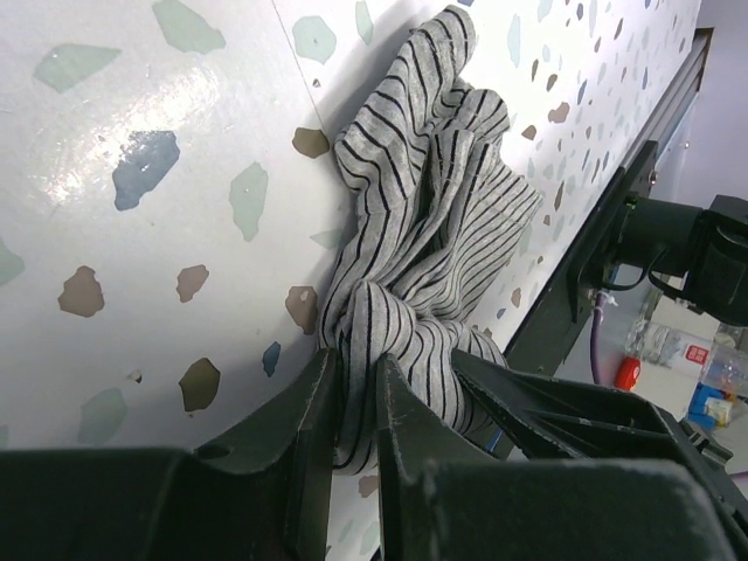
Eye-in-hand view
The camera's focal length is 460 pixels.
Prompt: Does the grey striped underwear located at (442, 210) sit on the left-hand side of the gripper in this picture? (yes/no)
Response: no

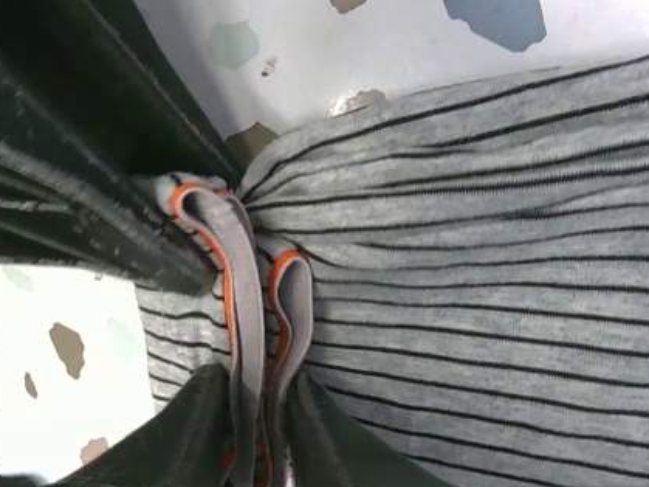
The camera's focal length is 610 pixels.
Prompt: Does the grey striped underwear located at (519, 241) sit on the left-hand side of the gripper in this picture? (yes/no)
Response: no

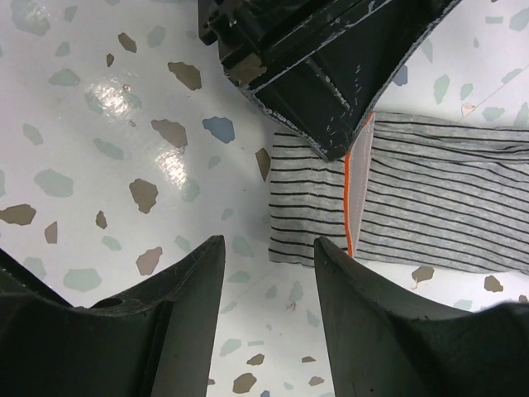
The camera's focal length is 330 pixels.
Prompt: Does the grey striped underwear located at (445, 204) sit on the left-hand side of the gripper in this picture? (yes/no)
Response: no

